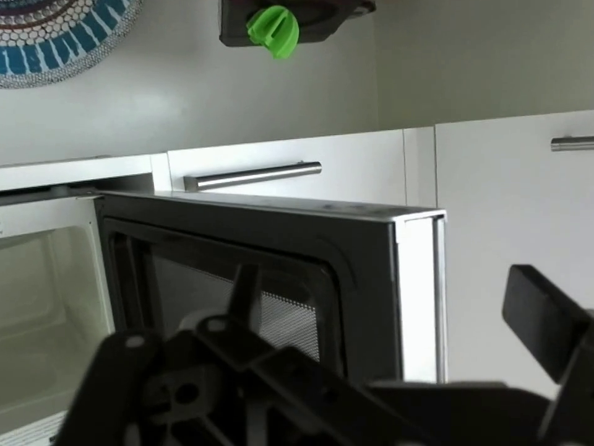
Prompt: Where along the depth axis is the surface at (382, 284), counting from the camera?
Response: 7.5 inches

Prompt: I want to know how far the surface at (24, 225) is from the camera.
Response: 17.4 inches

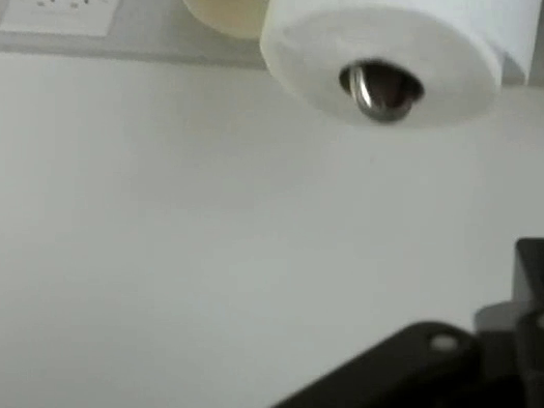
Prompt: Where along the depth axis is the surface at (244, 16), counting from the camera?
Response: 28.2 inches

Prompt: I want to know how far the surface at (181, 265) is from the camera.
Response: 28.4 inches

